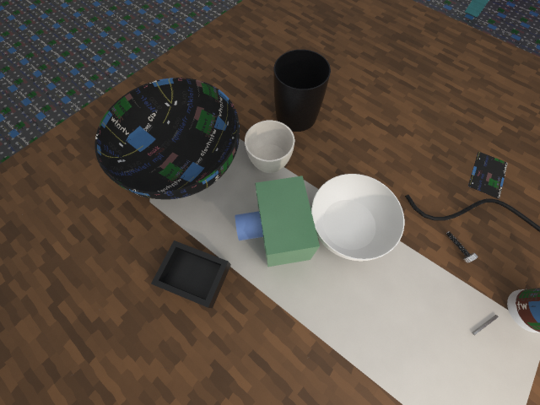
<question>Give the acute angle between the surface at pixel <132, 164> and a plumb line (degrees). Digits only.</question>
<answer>49</answer>
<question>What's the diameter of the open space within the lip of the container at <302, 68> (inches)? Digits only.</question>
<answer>4</answer>
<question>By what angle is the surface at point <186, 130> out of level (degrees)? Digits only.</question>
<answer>27</answer>
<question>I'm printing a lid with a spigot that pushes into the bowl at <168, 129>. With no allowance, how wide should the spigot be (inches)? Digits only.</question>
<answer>9</answer>
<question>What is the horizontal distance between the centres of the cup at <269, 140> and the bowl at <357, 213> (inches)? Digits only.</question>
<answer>7</answer>
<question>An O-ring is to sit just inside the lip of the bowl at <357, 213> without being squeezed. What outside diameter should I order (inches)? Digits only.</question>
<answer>5</answer>
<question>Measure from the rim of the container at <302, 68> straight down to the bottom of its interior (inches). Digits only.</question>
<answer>4</answer>
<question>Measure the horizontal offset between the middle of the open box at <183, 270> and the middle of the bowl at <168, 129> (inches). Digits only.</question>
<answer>9</answer>
